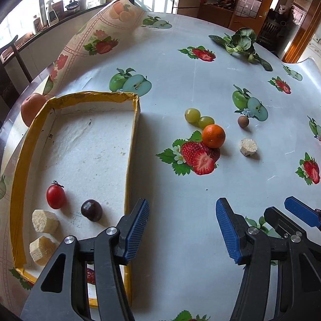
(1) When you look at this picture and think about how far things are from the camera, which would you say is nearer, the dark round fruit located at (91, 210) or the small brown round fruit located at (243, 122)?
Solution: the dark round fruit
(2) I need the width of the small orange located at (213, 136). Give it in centimeters.
Solution: 3.5 cm
(3) The red cherry tomato located at (56, 196) is how far from the small brown round fruit located at (243, 122) in centimeters?
Solution: 31.5 cm
